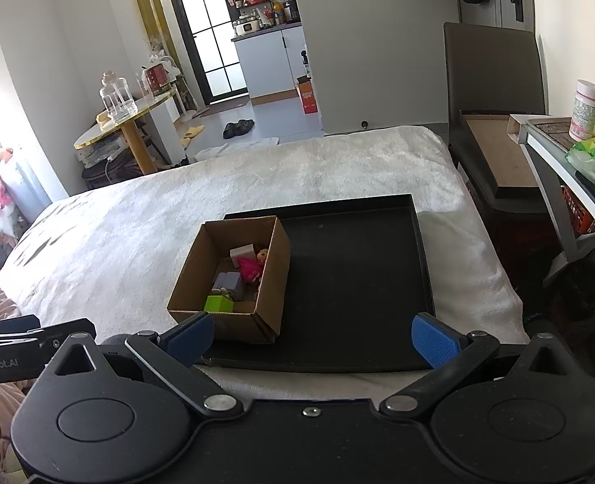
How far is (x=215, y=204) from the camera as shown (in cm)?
76.0

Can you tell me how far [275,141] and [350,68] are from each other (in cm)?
72.5

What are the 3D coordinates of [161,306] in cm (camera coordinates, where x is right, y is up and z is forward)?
(-25.9, -12.3, 53.7)

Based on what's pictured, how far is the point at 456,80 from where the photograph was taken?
735 mm

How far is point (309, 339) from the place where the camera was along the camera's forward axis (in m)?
0.423

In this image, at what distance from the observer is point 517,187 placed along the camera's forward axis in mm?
507

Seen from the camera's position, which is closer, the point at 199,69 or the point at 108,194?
the point at 108,194

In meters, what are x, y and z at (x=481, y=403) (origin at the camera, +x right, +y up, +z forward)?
(0.038, -0.034, 0.049)

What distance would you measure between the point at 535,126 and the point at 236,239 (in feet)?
1.710

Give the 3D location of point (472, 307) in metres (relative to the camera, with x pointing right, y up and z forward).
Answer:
(0.248, -0.095, 0.381)

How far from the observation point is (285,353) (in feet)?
1.354

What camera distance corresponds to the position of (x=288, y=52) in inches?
92.96

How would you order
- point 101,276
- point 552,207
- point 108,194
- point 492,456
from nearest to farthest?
point 492,456, point 552,207, point 101,276, point 108,194

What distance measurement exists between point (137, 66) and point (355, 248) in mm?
1922

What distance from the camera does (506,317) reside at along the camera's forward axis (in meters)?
0.350

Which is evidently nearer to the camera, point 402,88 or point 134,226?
point 134,226

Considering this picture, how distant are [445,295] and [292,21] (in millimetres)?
2837

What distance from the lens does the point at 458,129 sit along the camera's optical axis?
771 millimetres

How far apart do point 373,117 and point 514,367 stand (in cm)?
180.4

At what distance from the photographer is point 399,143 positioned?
75.4 cm

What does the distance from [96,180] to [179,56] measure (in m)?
2.073

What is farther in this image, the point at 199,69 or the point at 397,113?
the point at 199,69

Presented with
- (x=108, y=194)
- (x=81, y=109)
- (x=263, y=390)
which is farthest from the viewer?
(x=81, y=109)
